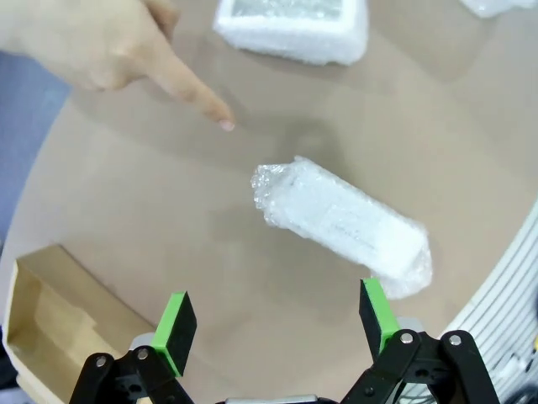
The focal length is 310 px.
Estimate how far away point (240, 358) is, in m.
0.36
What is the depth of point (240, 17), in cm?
25.8
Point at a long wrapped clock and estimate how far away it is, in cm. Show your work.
Pixel: (344, 230)
Endpoints: (329, 248), (363, 192)
Span in the image = √((363 - 329)² + (248 - 192)²) = 66 px
Physical span ≈ 5.7 cm
Depth = focal length · physical span / span in the image = 310 · 5.7 / 66 = 26.8 cm
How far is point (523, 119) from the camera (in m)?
0.30
